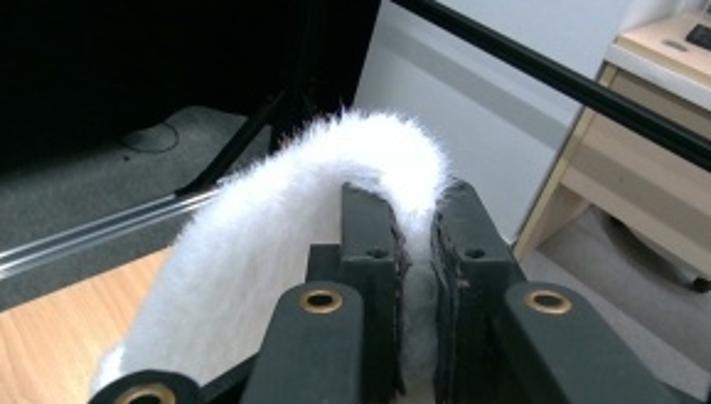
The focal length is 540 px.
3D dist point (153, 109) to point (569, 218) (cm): 136
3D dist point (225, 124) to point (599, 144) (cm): 123
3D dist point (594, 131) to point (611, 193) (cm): 16
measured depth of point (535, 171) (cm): 142
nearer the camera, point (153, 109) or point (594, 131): point (594, 131)
